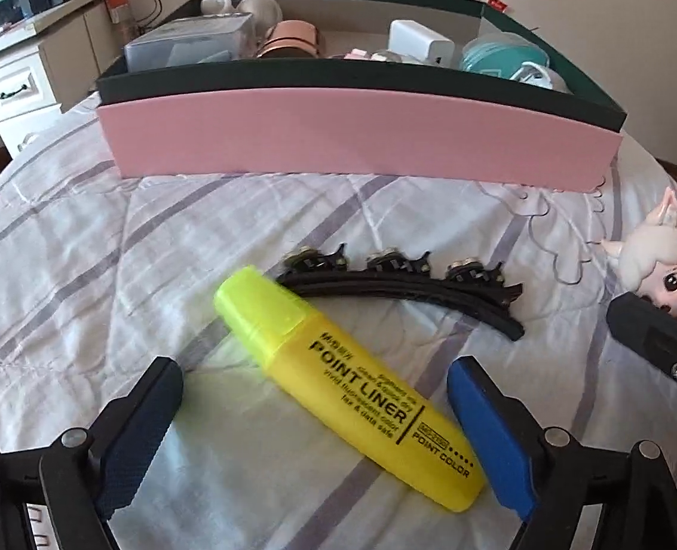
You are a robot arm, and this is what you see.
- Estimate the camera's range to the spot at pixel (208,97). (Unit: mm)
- 137 millimetres.
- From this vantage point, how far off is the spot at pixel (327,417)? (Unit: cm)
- 9.7 centimetres.
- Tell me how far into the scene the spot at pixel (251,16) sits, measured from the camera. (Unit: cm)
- 17.7 centimetres.
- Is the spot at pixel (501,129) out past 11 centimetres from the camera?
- Yep.
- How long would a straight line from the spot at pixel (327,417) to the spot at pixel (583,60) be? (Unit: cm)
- 184.5 centimetres.
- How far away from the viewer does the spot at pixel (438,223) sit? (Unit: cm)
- 15.8 centimetres.
